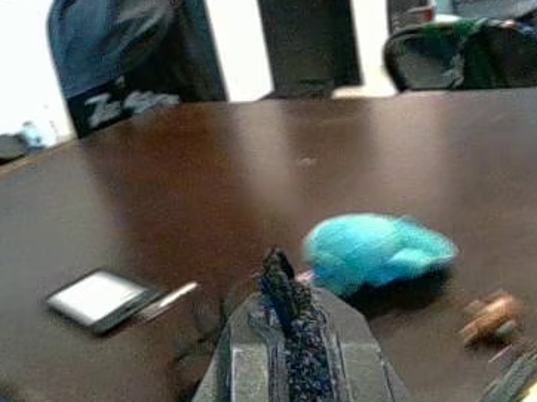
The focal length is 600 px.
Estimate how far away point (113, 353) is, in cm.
44.1
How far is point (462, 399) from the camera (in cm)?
31.0
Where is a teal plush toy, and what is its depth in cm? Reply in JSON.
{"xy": [353, 249], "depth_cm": 40.6}
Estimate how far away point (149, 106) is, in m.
1.42
